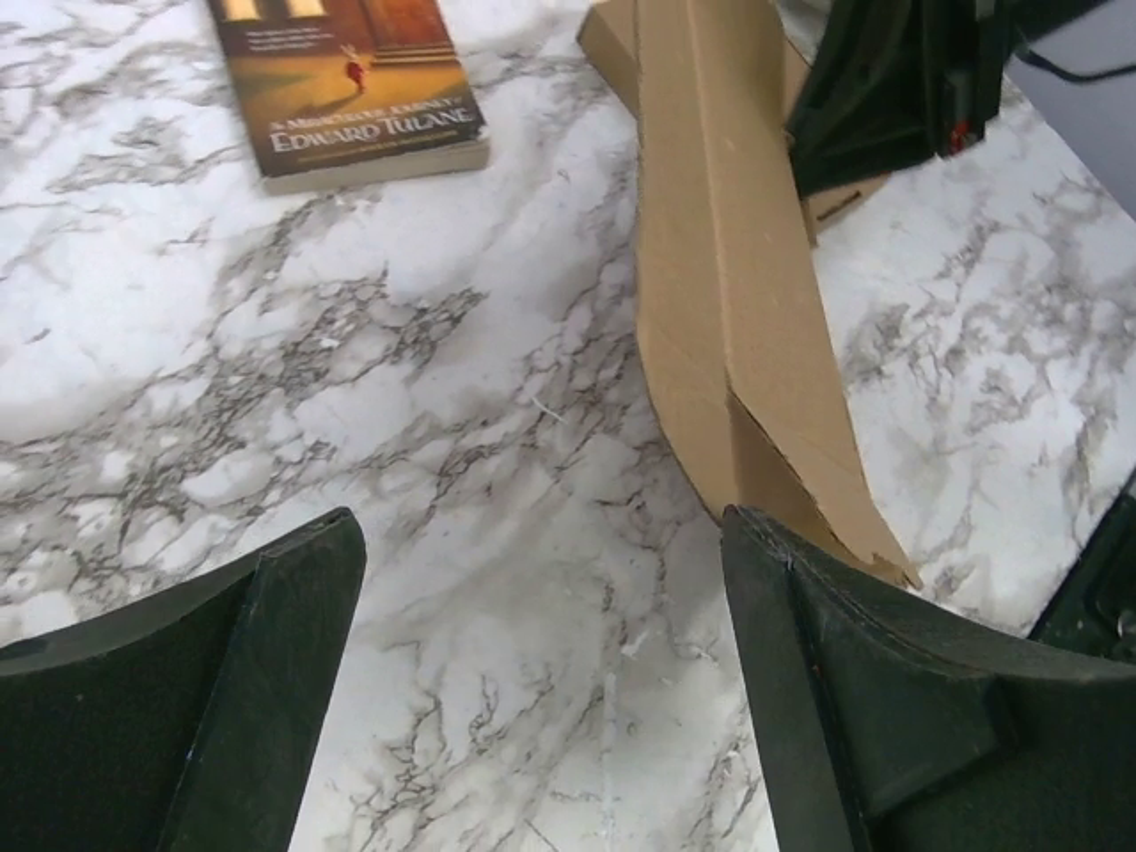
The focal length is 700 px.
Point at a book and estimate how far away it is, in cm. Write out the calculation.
Location: (352, 87)
Edge pixels: (236, 99), (461, 68)
Size in pixels = √((461 - 236)² + (99 - 68)²) = 227 px
Physical size ≈ 12.7 cm
Depth = focal length × physical size / size in pixels = 700 × 12.7 / 227 = 39.2 cm
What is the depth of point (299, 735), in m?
0.11
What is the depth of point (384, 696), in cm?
31.9
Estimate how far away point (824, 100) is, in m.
0.31
